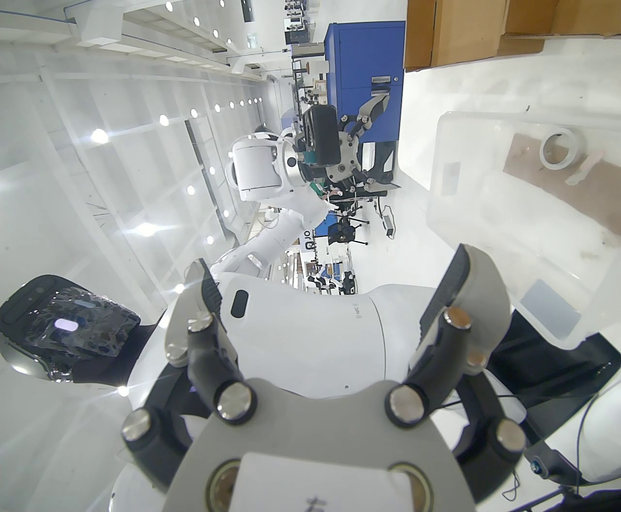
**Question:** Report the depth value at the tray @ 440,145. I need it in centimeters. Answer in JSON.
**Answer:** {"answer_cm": 38.1}

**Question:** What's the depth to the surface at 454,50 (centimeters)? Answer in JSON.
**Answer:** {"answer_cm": 43.7}

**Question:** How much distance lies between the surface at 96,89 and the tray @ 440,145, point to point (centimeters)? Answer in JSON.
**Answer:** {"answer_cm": 509.9}

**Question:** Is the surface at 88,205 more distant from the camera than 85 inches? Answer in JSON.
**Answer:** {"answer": true}

